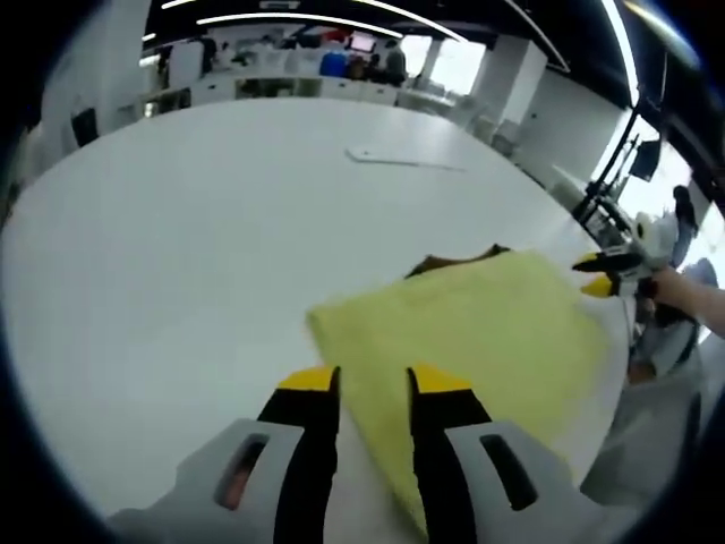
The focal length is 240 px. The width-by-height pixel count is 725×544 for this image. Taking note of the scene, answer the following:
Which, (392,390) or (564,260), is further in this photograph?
(564,260)

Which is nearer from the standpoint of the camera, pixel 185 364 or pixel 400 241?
pixel 185 364

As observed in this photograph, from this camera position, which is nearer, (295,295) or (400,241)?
(295,295)

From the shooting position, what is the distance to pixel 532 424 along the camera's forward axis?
0.14m

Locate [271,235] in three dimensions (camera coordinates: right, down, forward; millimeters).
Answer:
(-101, -31, 225)

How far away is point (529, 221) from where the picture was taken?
42.1cm

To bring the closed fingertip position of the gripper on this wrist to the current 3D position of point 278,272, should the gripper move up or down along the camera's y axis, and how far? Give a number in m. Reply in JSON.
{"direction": "up", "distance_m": 0.045}

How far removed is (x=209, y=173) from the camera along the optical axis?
0.28 metres

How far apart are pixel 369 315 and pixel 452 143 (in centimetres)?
70.0

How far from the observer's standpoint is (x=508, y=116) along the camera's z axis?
3.01 m

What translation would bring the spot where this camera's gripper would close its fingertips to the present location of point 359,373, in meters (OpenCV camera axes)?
(-0.006, 0.022, 0.026)

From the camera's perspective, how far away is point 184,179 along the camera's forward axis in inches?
10.05

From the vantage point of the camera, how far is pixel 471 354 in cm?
18.0

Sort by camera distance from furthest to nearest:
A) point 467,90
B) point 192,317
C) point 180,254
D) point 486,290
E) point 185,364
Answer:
point 467,90
point 486,290
point 180,254
point 192,317
point 185,364

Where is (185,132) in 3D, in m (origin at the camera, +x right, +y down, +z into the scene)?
(-0.450, -0.323, 0.378)

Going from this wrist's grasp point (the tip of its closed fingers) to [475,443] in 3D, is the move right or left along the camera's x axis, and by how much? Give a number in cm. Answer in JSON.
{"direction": "right", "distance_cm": 3.3}

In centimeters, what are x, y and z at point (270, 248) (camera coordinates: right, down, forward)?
(-9.6, -1.7, 21.3)

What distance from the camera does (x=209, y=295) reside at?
6.45 inches

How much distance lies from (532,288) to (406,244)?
179 mm

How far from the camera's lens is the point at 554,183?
5.475 ft

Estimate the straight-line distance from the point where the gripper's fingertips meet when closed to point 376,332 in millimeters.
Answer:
51

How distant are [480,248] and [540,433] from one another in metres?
0.24

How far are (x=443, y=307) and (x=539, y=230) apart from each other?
36.8 centimetres

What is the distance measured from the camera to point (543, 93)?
289.4cm

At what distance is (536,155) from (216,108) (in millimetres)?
5153

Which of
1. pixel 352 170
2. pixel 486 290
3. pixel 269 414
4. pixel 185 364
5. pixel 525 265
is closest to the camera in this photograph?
pixel 269 414

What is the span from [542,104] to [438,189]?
5.22m
